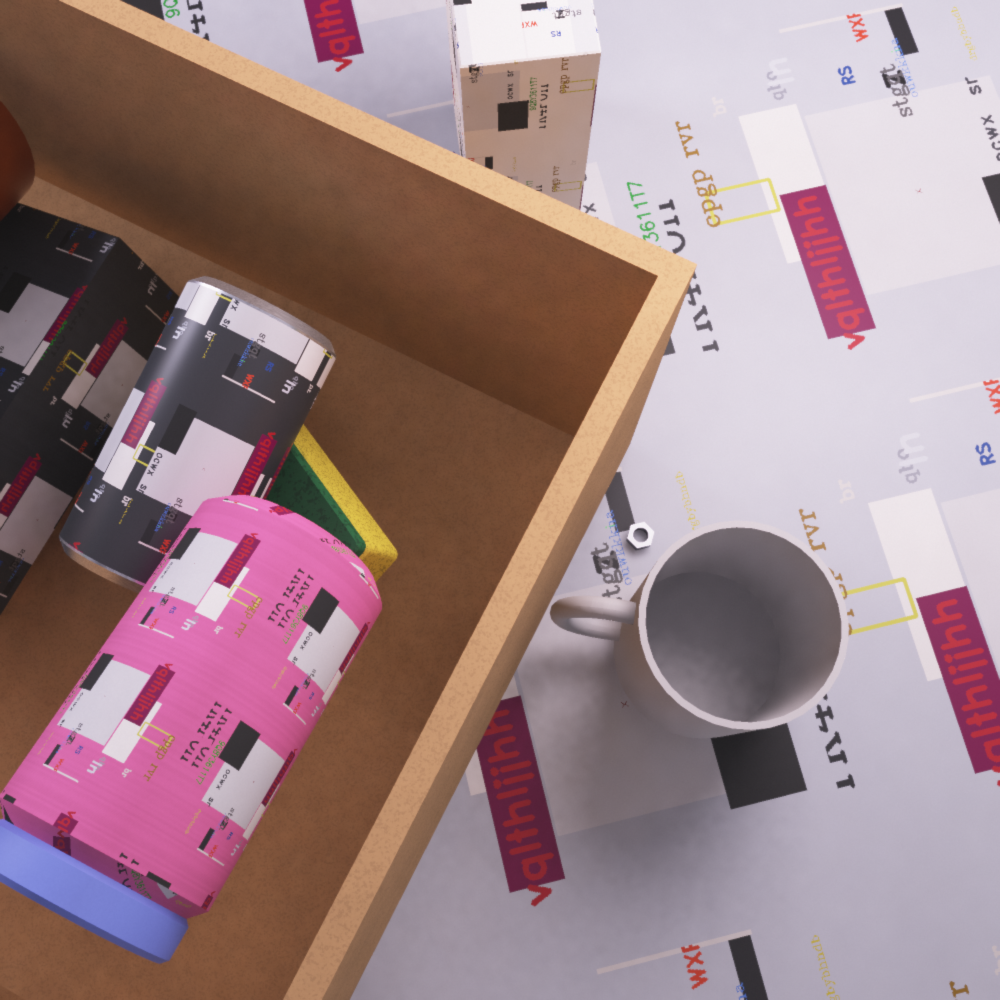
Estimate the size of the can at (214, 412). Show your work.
Real size ~ 12.0 cm
Edge pixels: (126, 587), (270, 304)
Size in pixels = sqrt((270 - 126)**2 + (587 - 304)**2) = 318 px
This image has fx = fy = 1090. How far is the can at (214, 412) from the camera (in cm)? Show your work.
Distance = focal length * real size / size in pixels = 1090 * 12.0 / 318 = 41.1 cm
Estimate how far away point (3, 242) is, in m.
0.532
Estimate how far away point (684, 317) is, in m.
0.621
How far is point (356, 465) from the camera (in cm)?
59.7
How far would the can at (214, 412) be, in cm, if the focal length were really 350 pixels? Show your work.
Distance = focal length * real size / size in pixels = 350 * 12.0 / 318 = 13.2 cm
